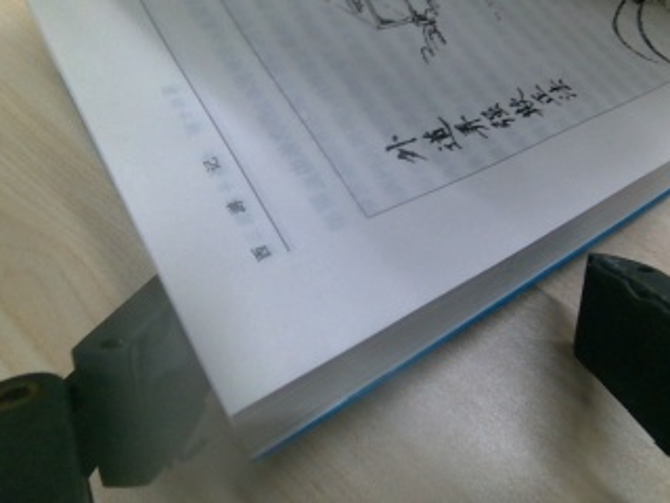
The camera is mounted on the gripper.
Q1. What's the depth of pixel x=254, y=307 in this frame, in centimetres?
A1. 6.8 centimetres.

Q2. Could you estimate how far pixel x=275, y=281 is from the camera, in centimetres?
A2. 7.1 centimetres.

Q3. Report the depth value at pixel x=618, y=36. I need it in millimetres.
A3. 122 millimetres.

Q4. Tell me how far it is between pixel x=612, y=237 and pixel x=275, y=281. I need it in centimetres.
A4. 8.6 centimetres.

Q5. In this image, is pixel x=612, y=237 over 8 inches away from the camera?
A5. Nope.

